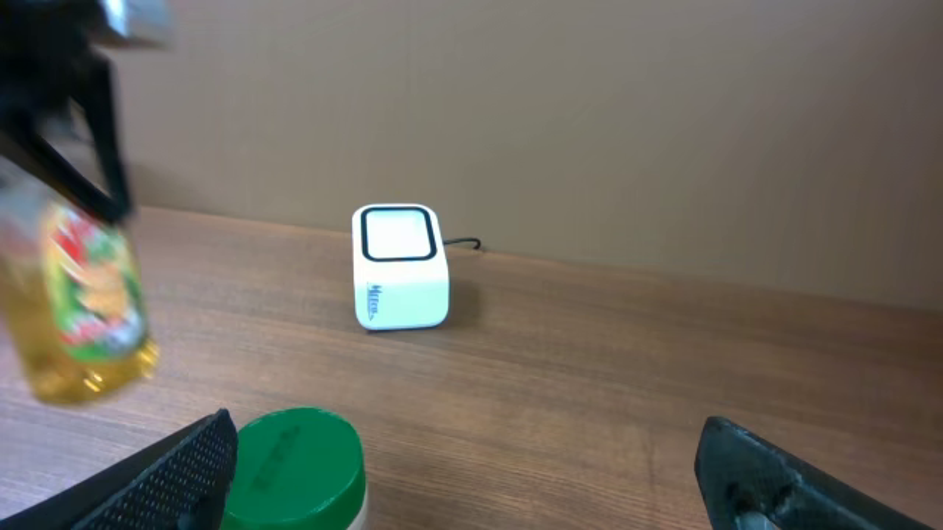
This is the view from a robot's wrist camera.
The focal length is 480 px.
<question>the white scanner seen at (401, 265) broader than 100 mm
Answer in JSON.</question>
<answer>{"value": false}</answer>
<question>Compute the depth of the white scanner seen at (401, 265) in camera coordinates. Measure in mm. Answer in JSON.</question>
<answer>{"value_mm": 449}</answer>
